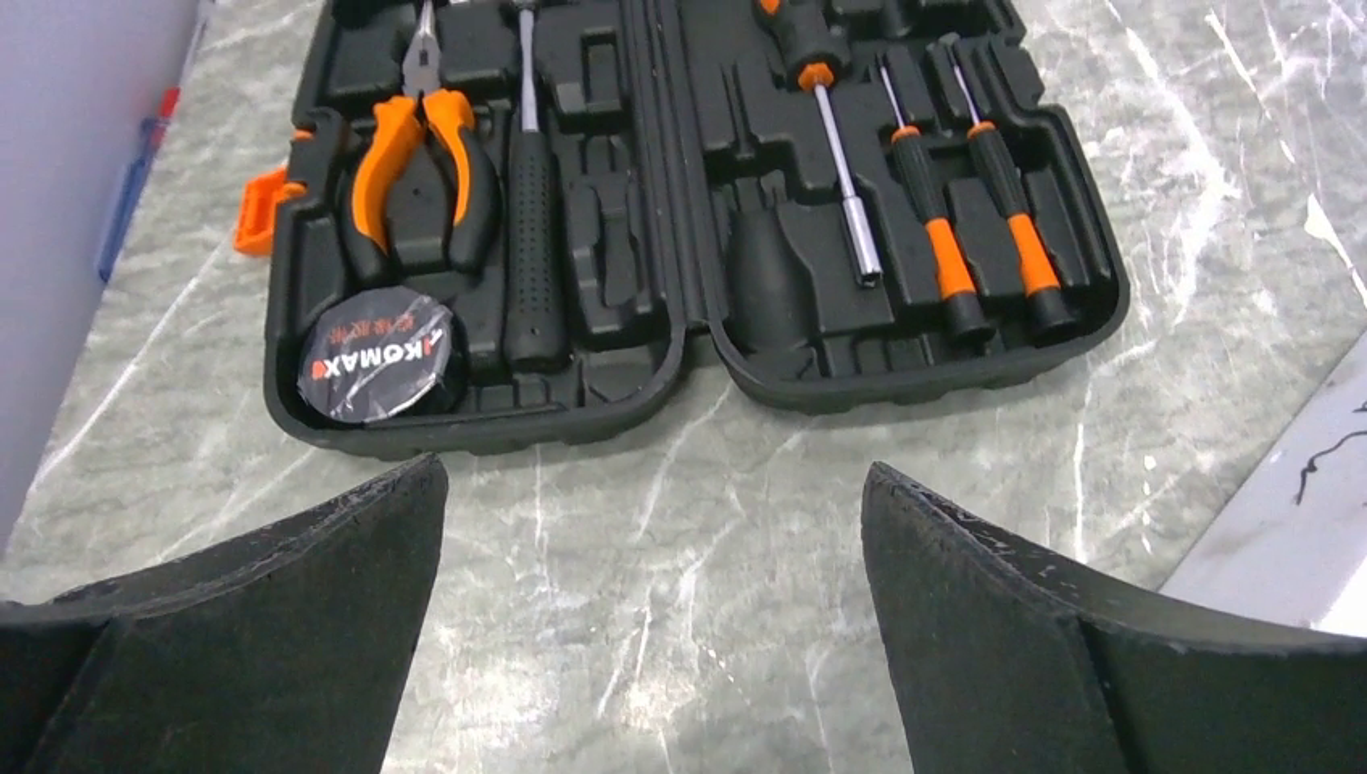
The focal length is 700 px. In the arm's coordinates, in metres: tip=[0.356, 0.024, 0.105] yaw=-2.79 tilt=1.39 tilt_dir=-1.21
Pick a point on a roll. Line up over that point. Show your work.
Roll: at (374, 358)
Going straight down, the gripper lands at: (679, 577)
Error right in the image: about -0.102 m
Error up in the image: about 0.066 m
Image right, in the arm's axes = (cos(yaw), sin(yaw)) = (cos(-2.79), sin(-2.79)) = (-0.939, -0.344)
Image up, in the arm's axes = (-sin(yaw), cos(yaw)) = (0.344, -0.939)
Move = error right * image right + error up * image up = -0.102 * (-0.939, -0.344) + 0.066 * (0.344, -0.939) = (0.118, -0.027) m
Goal = tip + move = (0.356, 0.024) + (0.118, -0.027) = (0.474, -0.003) m
Length of the move = sqrt(0.118^2 + (-0.027)^2) = 0.121 m
Lined up to begin with (within 0.02 m)? 0.121 >= 0.02, so no
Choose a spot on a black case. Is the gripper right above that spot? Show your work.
Black case: at (679, 242)
Going straight down, the gripper lands at: (679, 577)
Error right in the image: about 0.000 m
Error up in the image: about 0.112 m
Image right, in the arm's axes = (cos(yaw), sin(yaw)) = (cos(-2.79), sin(-2.79)) = (-0.939, -0.344)
Image up, in the arm's axes = (-sin(yaw), cos(yaw)) = (0.344, -0.939)
Move = error right * image right + error up * image up = 0.000 * (-0.939, -0.344) + 0.112 * (0.344, -0.939) = (0.039, -0.105) m
Goal = tip + move = (0.356, 0.024) + (0.039, -0.105) = (0.395, -0.081) m
Length of the move = sqrt(0.039^2 + (-0.105)^2) = 0.112 m
Lined up (within 0.02 m)? 0.112 >= 0.02, so no
